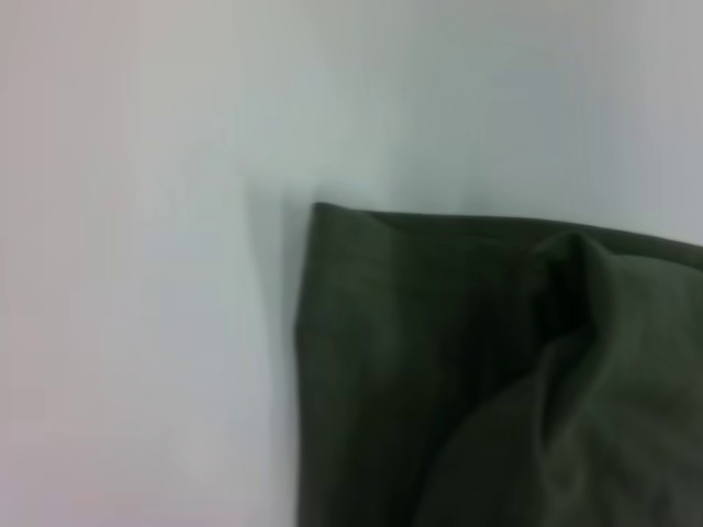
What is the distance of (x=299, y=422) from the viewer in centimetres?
19.4

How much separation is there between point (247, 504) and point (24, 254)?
0.087m

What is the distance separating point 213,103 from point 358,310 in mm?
73

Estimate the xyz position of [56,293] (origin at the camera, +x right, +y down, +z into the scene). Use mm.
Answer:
(-71, 6, 166)

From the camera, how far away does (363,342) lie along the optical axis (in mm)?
201

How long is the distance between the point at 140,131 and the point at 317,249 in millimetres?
59

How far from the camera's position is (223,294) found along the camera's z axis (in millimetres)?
186

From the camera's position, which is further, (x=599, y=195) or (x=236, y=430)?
(x=599, y=195)

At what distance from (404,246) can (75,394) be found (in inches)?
4.08

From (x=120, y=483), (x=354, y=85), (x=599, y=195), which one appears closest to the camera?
(x=120, y=483)

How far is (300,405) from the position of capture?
19.4cm

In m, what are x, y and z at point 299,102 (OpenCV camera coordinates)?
(-0.014, -0.050, 0.203)

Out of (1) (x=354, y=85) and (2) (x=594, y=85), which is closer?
(1) (x=354, y=85)

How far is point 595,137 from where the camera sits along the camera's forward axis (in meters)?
0.264

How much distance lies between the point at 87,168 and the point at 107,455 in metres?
0.073

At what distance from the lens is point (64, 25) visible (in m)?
0.174

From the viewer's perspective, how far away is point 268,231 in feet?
0.637

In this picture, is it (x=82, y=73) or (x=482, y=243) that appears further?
(x=482, y=243)

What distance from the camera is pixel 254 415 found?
0.614ft

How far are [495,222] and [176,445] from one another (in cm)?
12.6

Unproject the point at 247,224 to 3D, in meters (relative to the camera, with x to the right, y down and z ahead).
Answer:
(-0.028, -0.012, 0.191)

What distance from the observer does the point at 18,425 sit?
0.523 feet

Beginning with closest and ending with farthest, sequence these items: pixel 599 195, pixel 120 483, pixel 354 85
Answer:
pixel 120 483 → pixel 354 85 → pixel 599 195
